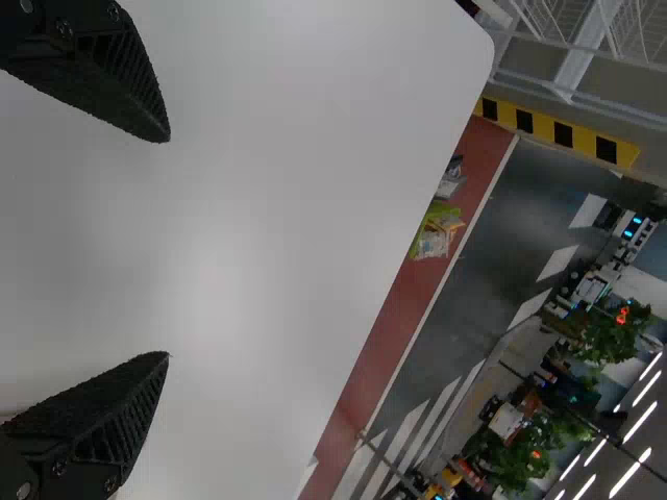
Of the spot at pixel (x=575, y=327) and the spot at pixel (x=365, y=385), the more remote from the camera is the spot at pixel (x=575, y=327).
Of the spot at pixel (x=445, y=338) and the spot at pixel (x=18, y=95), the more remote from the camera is the spot at pixel (x=445, y=338).
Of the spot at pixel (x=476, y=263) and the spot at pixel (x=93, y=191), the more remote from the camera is the spot at pixel (x=476, y=263).
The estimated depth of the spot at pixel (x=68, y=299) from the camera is 0.3 m.
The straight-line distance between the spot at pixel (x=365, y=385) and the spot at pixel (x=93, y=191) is 3.2 m.
